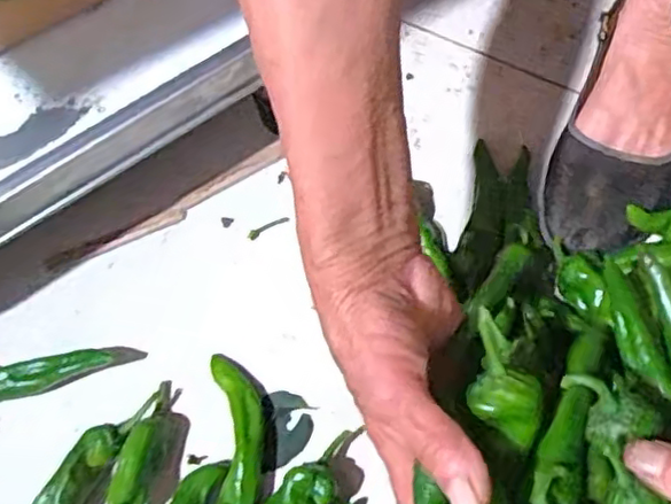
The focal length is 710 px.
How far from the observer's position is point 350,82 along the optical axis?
0.995ft

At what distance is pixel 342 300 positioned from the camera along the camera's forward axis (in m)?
0.312

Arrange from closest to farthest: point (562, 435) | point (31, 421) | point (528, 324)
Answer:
point (562, 435)
point (528, 324)
point (31, 421)

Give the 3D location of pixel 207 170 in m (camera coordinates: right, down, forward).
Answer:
(-0.086, -0.058, 0.527)

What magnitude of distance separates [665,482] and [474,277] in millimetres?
195

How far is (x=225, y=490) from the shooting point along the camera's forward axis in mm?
434

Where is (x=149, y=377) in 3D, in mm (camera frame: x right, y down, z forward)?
(-114, 80, 490)

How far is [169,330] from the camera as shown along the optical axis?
498 millimetres

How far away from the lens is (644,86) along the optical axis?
41.9cm

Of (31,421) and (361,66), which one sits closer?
(361,66)

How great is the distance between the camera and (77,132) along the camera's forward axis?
1.482 ft

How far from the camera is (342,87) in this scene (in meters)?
0.303

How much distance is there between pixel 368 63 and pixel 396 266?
9.0cm

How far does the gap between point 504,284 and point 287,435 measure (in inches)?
6.53

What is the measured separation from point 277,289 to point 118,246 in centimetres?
11.6

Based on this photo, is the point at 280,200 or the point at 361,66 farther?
the point at 280,200

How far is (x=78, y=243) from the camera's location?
0.531 m

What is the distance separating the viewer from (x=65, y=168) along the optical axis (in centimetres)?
45.3

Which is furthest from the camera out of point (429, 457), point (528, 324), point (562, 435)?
point (528, 324)

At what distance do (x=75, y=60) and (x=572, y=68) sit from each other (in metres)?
0.333

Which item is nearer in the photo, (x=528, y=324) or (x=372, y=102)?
(x=372, y=102)

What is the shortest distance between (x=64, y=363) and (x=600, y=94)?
0.377 m

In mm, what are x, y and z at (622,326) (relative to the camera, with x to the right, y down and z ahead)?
(148, 39, 348)
